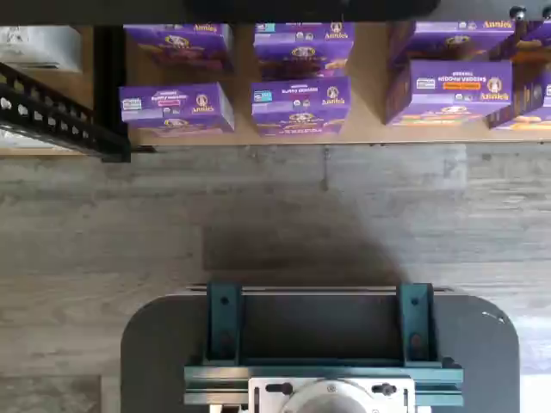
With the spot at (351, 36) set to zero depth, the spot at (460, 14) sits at -39.4 cm.
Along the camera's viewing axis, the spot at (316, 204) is 101.9 cm out.
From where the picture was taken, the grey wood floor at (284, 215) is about 102.2 cm away.
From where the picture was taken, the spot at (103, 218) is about 103.6 cm away.
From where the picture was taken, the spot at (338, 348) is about 67.7 cm away.
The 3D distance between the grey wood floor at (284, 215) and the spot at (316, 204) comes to 6.7 cm.
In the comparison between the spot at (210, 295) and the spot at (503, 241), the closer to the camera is the spot at (210, 295).
